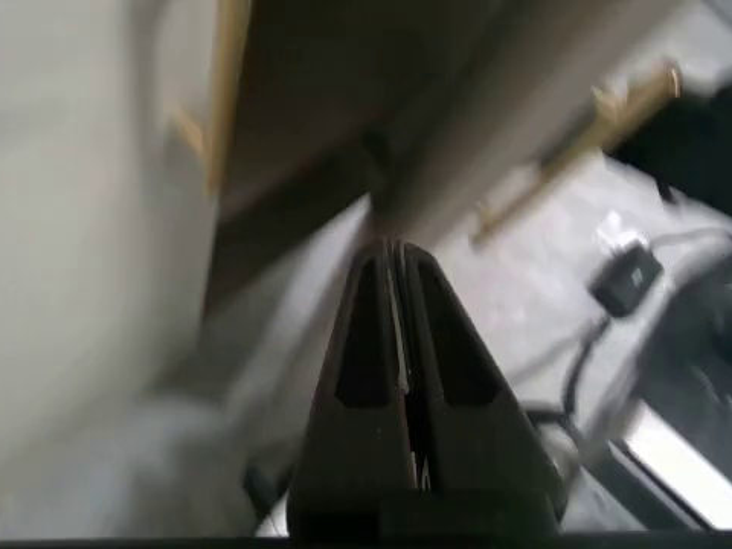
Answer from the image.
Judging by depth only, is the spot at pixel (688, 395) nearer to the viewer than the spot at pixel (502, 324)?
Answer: yes
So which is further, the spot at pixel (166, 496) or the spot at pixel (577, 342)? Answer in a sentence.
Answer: The spot at pixel (577, 342) sits farther back.
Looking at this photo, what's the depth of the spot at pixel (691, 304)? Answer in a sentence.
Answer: The camera is 49.4 centimeters from the spot at pixel (691, 304).
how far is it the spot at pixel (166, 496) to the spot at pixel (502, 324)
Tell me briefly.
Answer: roughly 66.0 centimeters
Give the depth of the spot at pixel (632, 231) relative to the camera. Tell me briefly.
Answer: 130.7 centimeters.
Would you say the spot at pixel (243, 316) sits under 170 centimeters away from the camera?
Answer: yes
